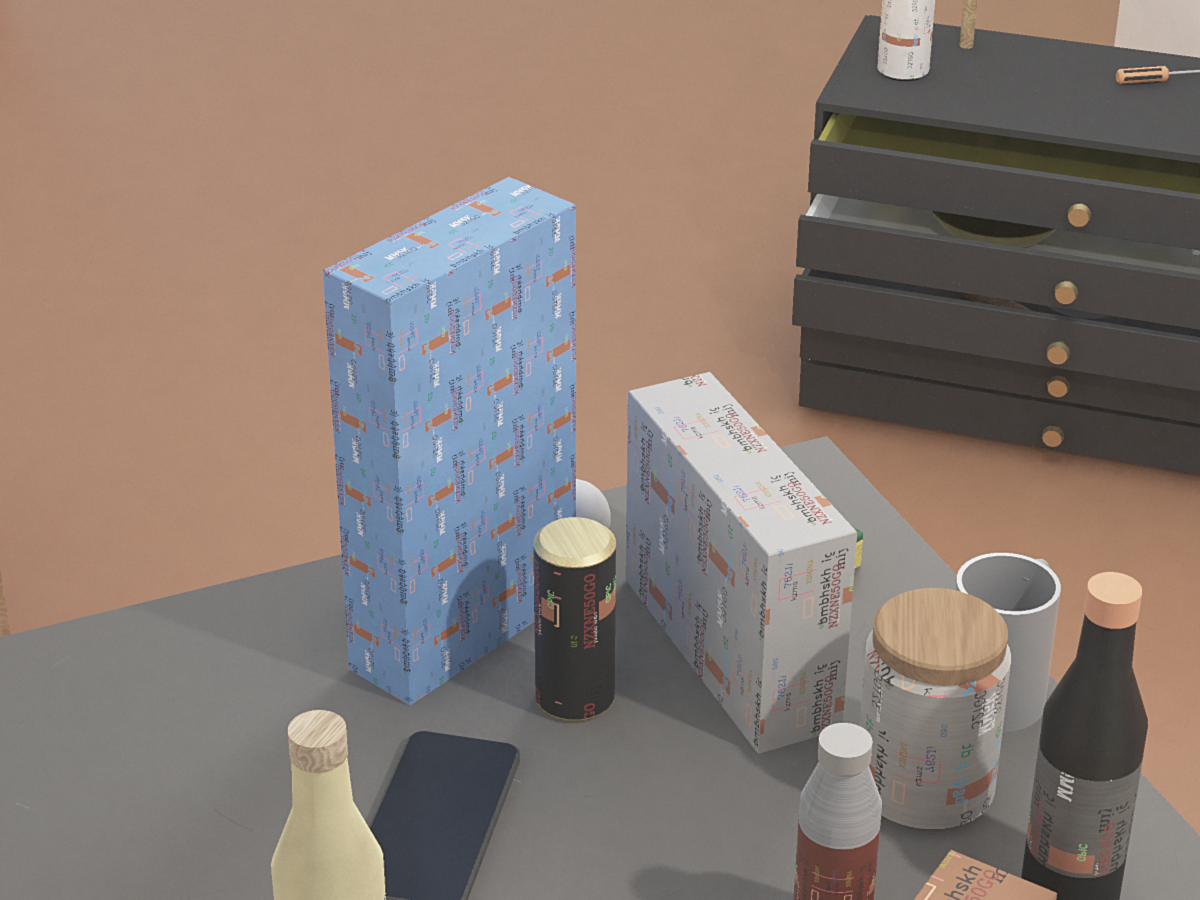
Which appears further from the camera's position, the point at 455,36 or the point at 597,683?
the point at 455,36

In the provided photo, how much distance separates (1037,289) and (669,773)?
60.28 inches

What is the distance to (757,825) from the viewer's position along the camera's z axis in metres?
1.55

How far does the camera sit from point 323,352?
3.39 meters

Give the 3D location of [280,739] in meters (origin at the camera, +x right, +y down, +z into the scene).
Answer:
(-0.210, 0.190, 1.616)

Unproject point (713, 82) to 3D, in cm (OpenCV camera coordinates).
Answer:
(19.0, -61.6, 412.1)

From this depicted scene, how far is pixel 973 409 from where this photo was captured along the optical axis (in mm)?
3177

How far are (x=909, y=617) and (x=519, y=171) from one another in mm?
2416

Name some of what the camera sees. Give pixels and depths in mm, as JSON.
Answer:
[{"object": "jar", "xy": [935, 706], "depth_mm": 1483}, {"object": "bottle", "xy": [839, 820], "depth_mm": 1390}]

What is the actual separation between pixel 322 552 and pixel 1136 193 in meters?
1.07

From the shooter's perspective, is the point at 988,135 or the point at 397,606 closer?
the point at 397,606

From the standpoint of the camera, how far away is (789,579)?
1.53 metres

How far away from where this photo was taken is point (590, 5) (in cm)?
438.7

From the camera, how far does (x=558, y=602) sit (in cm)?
157.5

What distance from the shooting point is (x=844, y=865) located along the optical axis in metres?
1.41

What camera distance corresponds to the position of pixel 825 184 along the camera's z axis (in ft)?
10.00

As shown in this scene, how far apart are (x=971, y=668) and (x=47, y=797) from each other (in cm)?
59.0

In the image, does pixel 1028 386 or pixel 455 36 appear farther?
pixel 455 36
